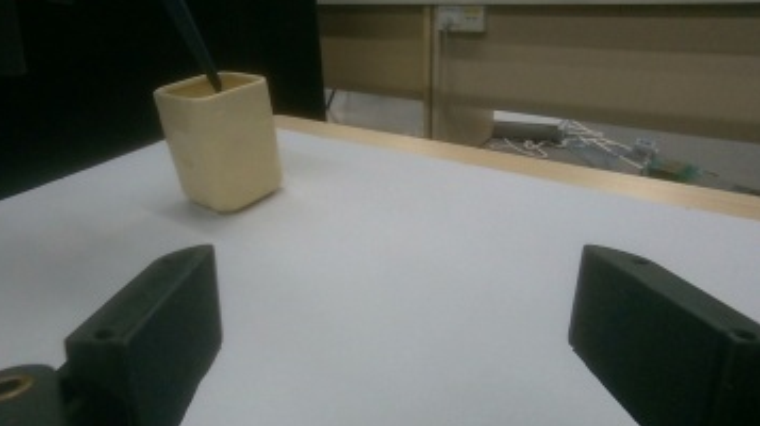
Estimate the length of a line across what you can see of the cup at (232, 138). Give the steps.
Real size ≈ 9.9 cm
Edges: (170, 156), (274, 126)
Size in pixels = √((274 − 170)² + (156 − 126)²) = 108 px
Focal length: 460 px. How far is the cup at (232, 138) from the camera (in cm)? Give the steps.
Distance from the camera = focal length × real size / size in pixels = 460 × 9.9 / 108 = 42.2 cm
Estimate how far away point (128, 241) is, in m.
0.395
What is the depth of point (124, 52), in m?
0.747
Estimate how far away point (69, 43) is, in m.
0.670
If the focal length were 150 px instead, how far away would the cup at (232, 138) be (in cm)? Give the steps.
Distance from the camera = focal length × real size / size in pixels = 150 × 9.9 / 108 = 13.8 cm
